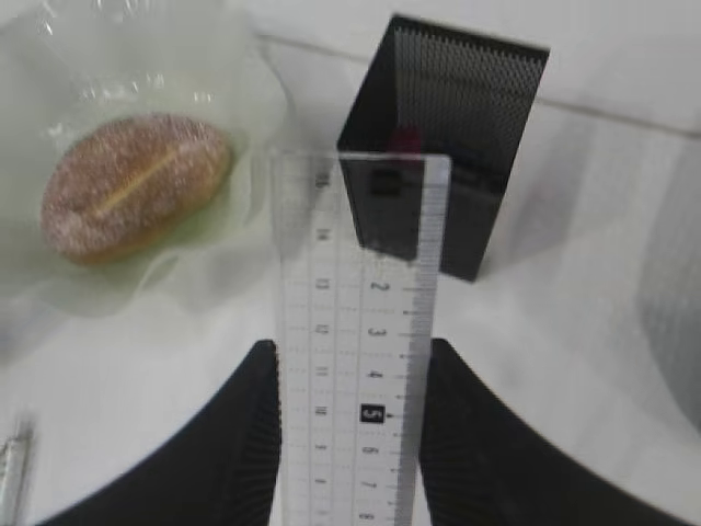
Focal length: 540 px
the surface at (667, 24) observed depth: 35.6 cm
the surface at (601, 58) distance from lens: 35.3 cm
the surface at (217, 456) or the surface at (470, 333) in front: The surface at (217, 456)
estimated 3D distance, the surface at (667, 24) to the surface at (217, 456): 40.0 cm
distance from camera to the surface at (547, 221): 31.5 cm
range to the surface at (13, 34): 34.7 cm
